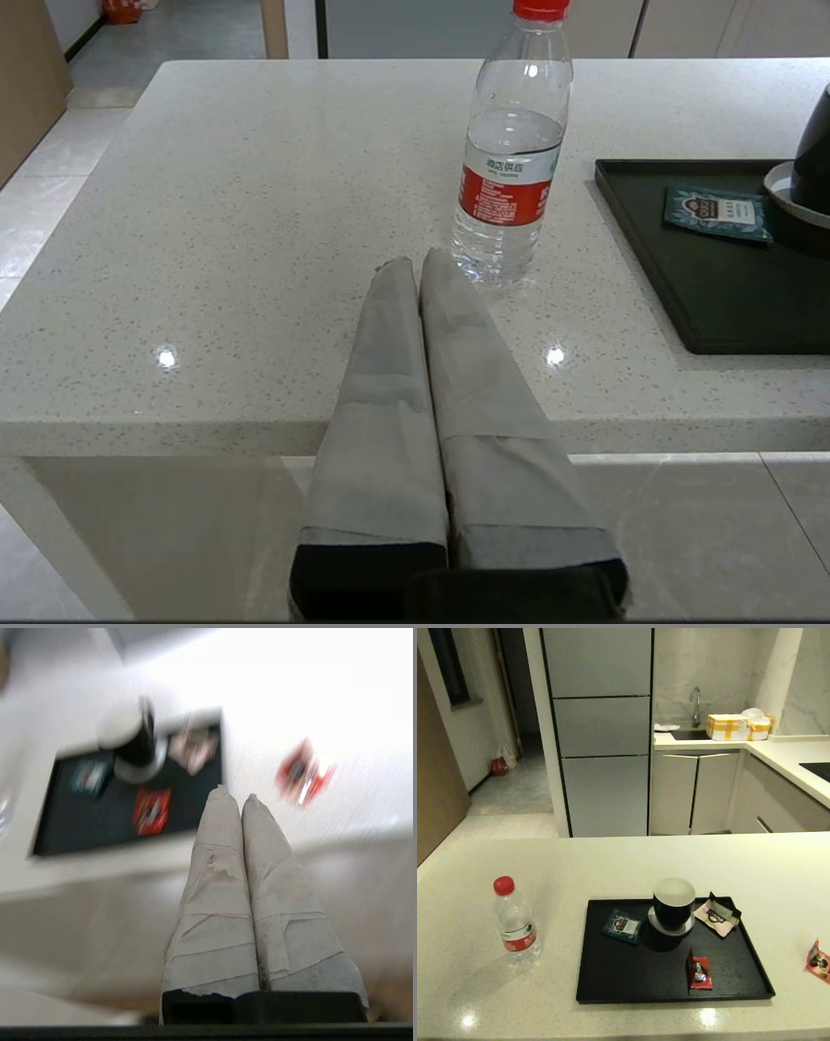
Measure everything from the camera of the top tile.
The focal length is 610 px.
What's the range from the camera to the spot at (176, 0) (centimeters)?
330.4 cm.
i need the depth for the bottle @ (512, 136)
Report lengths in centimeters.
39.2 cm.
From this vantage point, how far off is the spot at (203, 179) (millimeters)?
563 mm.
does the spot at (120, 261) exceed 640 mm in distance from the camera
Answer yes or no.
No.
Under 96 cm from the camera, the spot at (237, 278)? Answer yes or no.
Yes.
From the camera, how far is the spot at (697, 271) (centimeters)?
49.6 cm.
